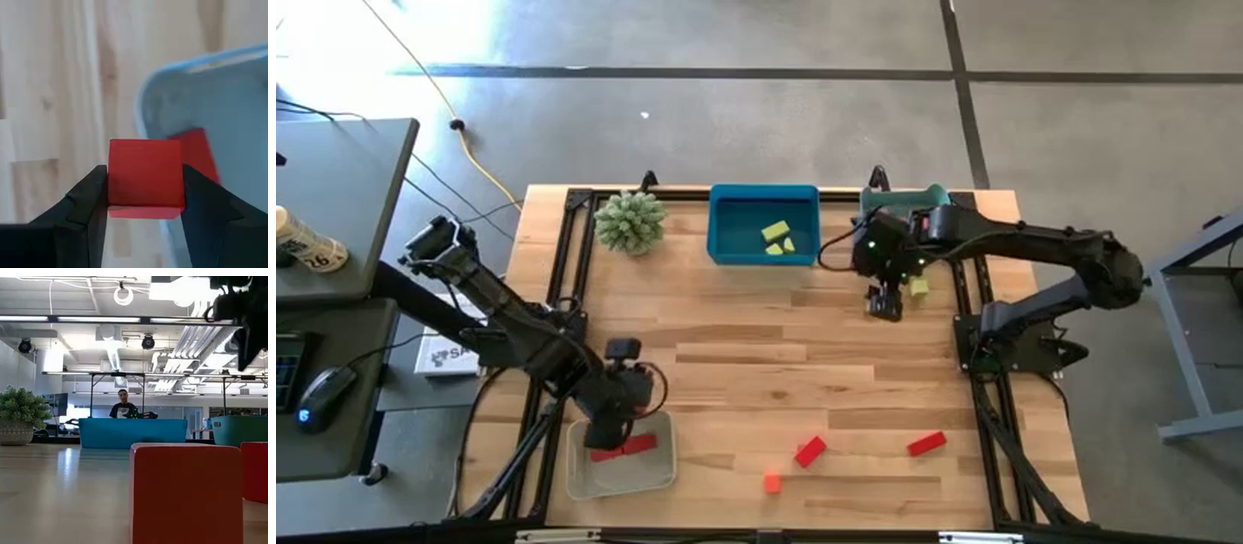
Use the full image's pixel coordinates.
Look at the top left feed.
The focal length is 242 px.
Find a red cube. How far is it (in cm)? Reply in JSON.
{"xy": [145, 178], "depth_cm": 9.7}
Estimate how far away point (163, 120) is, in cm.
22.6
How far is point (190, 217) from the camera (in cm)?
8.2
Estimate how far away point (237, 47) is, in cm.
22.6
